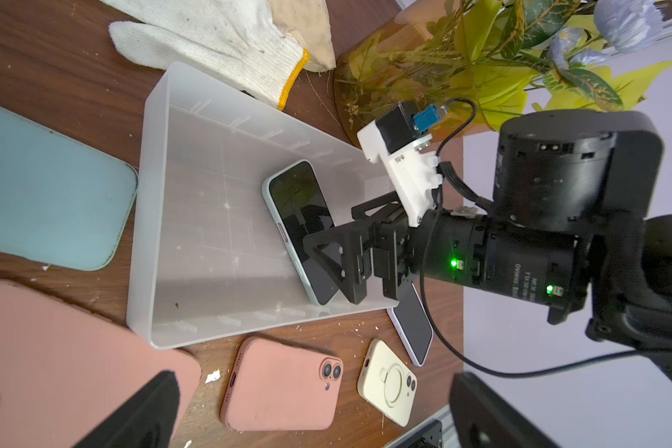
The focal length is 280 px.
the phone at x=283, y=385 alignment move from the gripper's centerline: 2.8 cm left, 19.4 cm down
the storage box at x=216, y=283 L/R of the jaws: left
tool tip to the phone at x=283, y=385 along axis: 12.1 cm
TCP approach offset of the storage box at x=216, y=283: 13.8 cm
